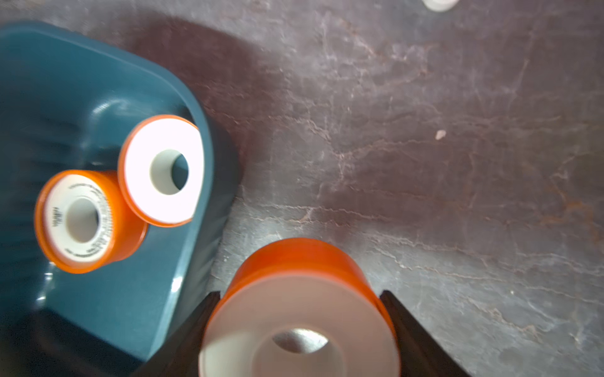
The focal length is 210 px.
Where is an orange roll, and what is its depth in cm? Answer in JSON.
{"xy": [91, 232], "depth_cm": 16.5}
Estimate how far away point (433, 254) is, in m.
0.151
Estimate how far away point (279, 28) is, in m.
0.163
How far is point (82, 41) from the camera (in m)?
0.108
